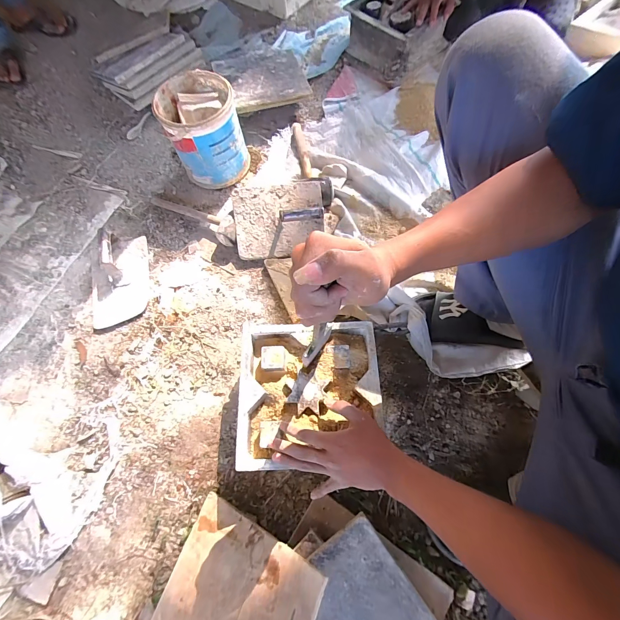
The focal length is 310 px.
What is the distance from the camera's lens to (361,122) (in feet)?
2.886

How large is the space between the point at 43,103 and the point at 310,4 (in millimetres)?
939

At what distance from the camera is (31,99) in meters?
0.992

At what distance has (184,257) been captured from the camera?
766 millimetres

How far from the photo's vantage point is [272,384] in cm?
52.8

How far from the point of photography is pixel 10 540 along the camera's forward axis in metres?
0.551

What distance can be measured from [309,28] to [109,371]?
1.208m

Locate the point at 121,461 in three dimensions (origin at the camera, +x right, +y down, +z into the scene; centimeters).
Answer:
(-36.5, 29.3, 60.1)

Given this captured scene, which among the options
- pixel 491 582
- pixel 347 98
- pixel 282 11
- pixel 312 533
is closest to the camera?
pixel 491 582

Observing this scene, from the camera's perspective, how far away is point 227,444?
60.6cm

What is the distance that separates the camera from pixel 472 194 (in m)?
0.320

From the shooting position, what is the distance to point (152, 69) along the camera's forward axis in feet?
2.919

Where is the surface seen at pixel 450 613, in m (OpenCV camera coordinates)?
(0.215, 0.465, 0.475)

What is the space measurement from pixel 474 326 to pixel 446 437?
220mm

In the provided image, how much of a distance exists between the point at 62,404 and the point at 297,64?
1.099m

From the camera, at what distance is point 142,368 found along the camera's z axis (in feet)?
2.174

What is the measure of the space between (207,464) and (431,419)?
1.442 ft

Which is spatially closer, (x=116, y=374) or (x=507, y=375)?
(x=507, y=375)

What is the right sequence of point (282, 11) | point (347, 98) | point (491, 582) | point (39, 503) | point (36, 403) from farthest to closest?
point (282, 11), point (347, 98), point (36, 403), point (39, 503), point (491, 582)

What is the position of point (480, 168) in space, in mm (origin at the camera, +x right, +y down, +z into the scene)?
(205, -171, 374)

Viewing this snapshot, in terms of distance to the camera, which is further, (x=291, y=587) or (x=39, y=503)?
(x=39, y=503)

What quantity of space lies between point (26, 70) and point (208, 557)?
5.064ft

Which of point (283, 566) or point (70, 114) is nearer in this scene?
point (283, 566)
